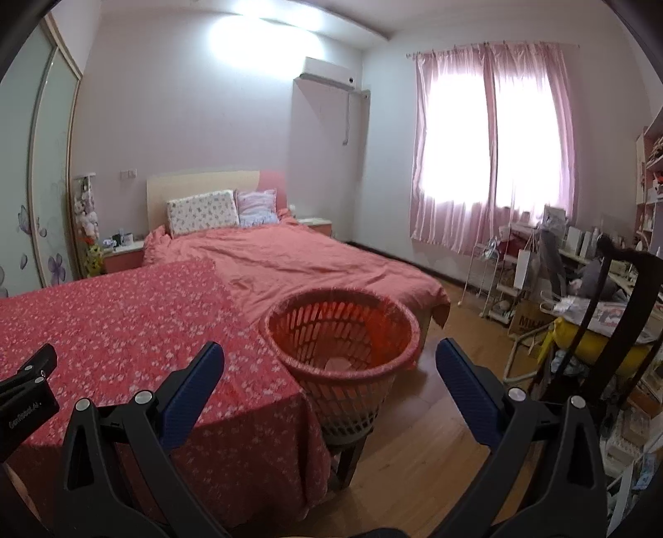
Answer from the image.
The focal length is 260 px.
**Question:** What distance is the surface at [262, 258] from the camera at?
**Answer:** 1.51 m.

**Question:** what is distance of the surface at [436, 198] to the camera
**Answer:** 2.38 m.

**Question:** Find which of the surface at [394, 127] and the surface at [389, 436] lies farther from the camera.
**Answer:** The surface at [394, 127].

**Question:** Give the depth of the surface at [273, 66] relative to the camera.
**Answer:** 2.13 m.

**Question:** Find the depth of the surface at [233, 376].
**Answer:** 0.28 m.

**Question:** For the log: distance between the surface at [273, 66] and the surface at [394, 127]?
**Answer:** 1.62 m.

**Question:** I want to know how far the surface at [468, 204] is from the camera.
**Answer:** 2.11 m.

**Question:** How far off is the surface at [233, 376] from the surface at [468, 204]?
**Answer:** 2.43 m.

